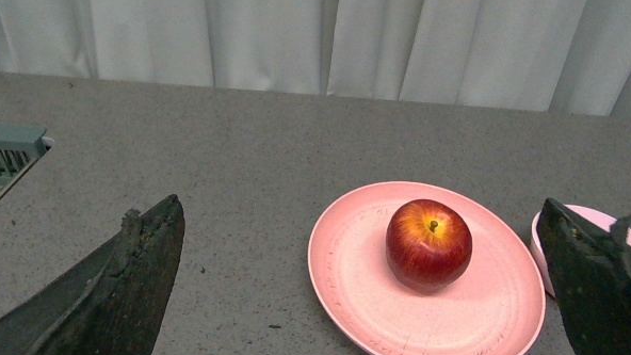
<question>Is the apple near 429,239 to the gripper's left or to its right?</question>
<answer>Right</answer>
<question>how far ahead of the gripper tips is the apple near 429,239 along its axis</question>
<answer>20.2 cm</answer>
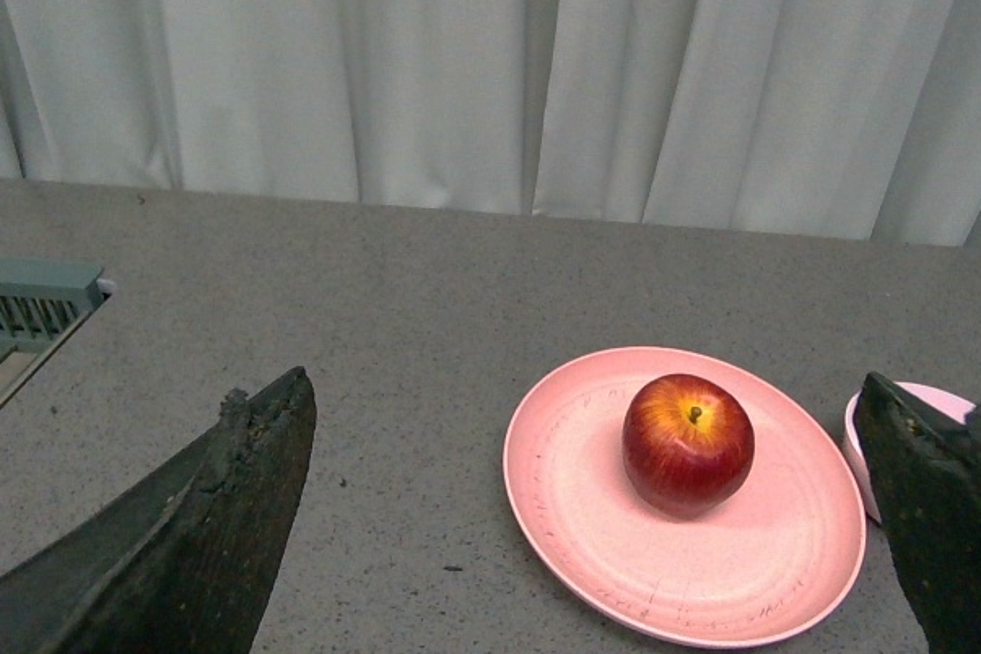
<question>Is the apple near 688,438 to the gripper's left or to its right?</question>
<answer>Right</answer>
<question>how far ahead of the gripper tips is the apple near 688,438 along its axis</question>
<answer>20.0 cm</answer>
